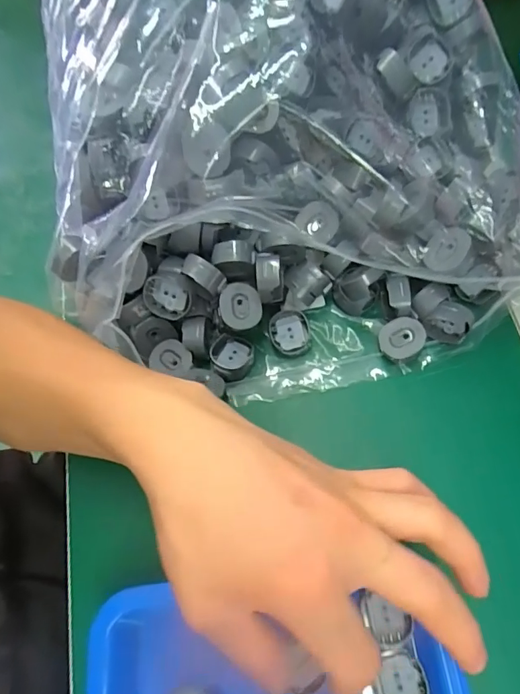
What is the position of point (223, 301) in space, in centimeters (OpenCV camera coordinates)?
(-2.1, -2.6, 28.8)

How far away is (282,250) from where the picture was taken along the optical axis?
0.286 m

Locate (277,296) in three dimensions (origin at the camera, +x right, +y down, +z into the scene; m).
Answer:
(0.011, -0.029, 0.290)

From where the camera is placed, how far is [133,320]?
11.68 inches

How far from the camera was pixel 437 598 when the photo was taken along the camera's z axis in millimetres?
169

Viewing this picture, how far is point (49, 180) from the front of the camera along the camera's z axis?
1.231 meters

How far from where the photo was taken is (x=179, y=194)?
0.273 meters

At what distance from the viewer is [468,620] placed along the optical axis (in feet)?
0.576

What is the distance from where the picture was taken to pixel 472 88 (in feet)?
0.846

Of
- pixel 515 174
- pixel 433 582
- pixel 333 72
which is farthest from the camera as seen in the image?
pixel 333 72

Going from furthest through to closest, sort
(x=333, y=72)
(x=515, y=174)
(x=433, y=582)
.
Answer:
(x=333, y=72), (x=515, y=174), (x=433, y=582)

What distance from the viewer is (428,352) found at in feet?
0.956

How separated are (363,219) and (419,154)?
0.051 metres

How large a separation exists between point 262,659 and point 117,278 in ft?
0.675

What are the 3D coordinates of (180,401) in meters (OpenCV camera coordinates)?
(-0.034, 0.025, 0.207)

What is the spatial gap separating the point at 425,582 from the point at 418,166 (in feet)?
0.748

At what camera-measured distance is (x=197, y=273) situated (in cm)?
27.6

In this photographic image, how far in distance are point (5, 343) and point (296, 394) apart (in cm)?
16.9

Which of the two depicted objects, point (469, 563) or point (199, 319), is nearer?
point (469, 563)

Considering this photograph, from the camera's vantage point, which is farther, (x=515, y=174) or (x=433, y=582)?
(x=515, y=174)

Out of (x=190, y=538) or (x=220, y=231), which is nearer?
(x=190, y=538)

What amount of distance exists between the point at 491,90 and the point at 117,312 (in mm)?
258

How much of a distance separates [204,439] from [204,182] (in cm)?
14.9
